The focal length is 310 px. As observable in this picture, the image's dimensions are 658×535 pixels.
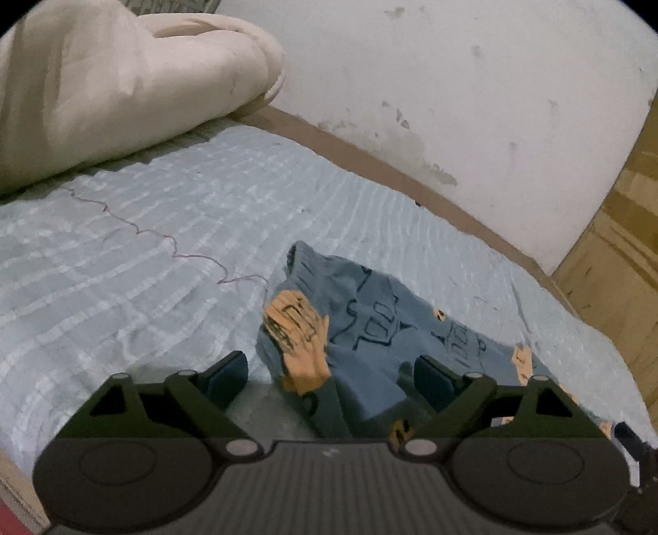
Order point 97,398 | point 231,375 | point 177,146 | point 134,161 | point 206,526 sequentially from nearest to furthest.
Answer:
point 206,526
point 97,398
point 231,375
point 134,161
point 177,146

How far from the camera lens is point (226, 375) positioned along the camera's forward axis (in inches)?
4.50

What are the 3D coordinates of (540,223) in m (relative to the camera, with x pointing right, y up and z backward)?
(1.032, 0.308, -1.238)

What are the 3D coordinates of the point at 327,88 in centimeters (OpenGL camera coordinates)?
(-2.4, 89.4, -118.0)

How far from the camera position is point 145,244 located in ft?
0.573

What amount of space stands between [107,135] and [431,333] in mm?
315

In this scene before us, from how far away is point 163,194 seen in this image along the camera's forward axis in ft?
0.761

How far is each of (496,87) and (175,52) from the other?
1.334 m

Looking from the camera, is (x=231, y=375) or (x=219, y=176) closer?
(x=231, y=375)

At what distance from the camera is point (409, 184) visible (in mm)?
1094

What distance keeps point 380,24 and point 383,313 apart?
1.417 meters

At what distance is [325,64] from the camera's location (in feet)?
3.678

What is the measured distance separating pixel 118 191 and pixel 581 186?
1.721m

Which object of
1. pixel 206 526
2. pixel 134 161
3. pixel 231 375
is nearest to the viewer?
pixel 206 526

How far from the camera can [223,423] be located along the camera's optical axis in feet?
0.227

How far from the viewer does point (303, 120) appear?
126.2cm

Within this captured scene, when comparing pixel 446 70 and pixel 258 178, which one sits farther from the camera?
pixel 446 70

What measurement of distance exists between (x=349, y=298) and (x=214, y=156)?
287 mm

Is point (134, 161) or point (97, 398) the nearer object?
point (97, 398)

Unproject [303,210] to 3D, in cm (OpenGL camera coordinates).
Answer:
(-3.2, 8.3, -33.1)

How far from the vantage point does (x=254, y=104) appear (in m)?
0.670

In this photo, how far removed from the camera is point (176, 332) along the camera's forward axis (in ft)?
0.452

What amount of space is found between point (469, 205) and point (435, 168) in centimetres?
23.7
